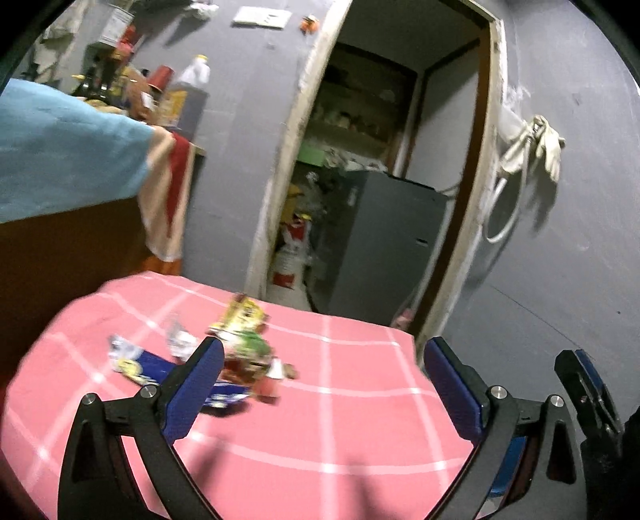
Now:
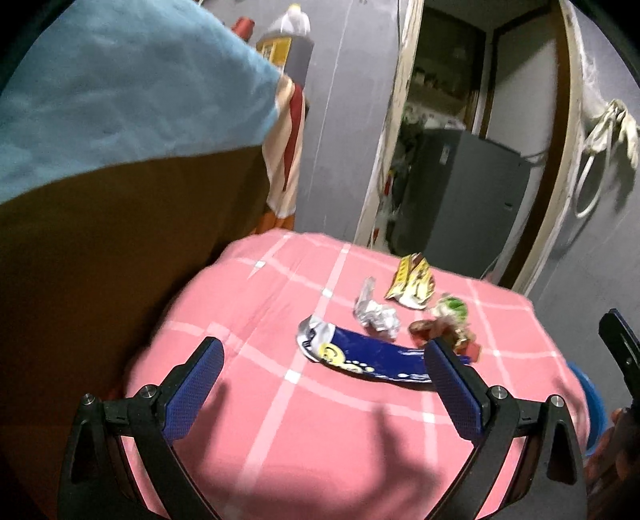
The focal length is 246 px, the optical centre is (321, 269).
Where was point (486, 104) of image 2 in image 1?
[409, 144]
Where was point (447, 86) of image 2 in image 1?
[372, 129]
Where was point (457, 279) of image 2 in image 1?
[310, 315]
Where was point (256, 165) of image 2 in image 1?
[129, 214]
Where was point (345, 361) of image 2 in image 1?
[139, 375]
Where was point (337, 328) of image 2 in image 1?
[145, 351]
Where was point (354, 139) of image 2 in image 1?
[244, 186]
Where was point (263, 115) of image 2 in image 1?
[131, 171]
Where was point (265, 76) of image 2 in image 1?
[131, 138]
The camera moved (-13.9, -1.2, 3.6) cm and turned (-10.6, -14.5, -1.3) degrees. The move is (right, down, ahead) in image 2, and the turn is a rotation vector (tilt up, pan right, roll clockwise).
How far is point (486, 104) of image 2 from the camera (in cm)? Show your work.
Same point in image 1: (409, 144)
Lens distortion: too large to triangulate
Estimated depth ≈ 122.9 cm
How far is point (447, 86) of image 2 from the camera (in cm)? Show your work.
Same point in image 1: (372, 129)
Lens distortion: too large to triangulate
Estimated depth ≈ 133.8 cm
